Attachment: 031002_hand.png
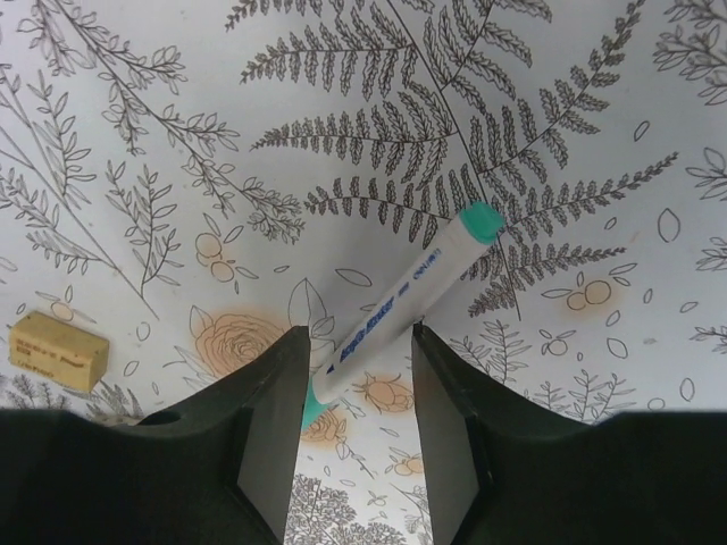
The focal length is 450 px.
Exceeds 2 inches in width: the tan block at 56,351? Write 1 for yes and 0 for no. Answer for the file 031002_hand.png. 0
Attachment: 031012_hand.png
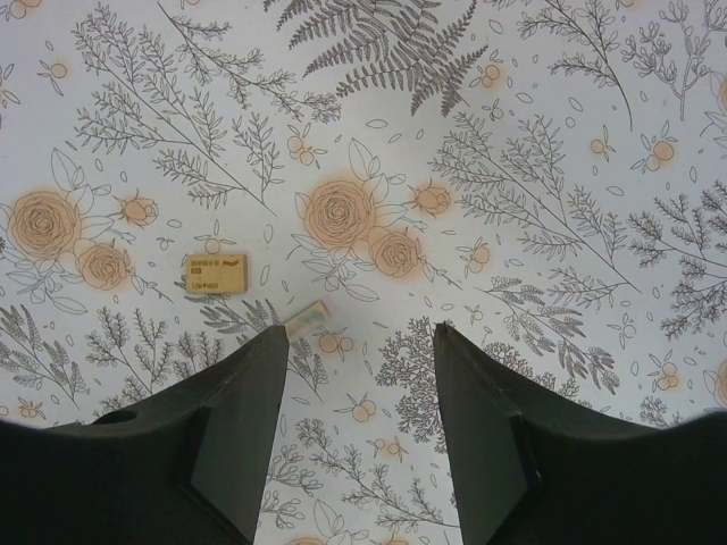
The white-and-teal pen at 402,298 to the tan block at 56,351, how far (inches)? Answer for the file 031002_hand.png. 5.3
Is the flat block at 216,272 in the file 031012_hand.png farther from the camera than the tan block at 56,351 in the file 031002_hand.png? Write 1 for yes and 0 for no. 1
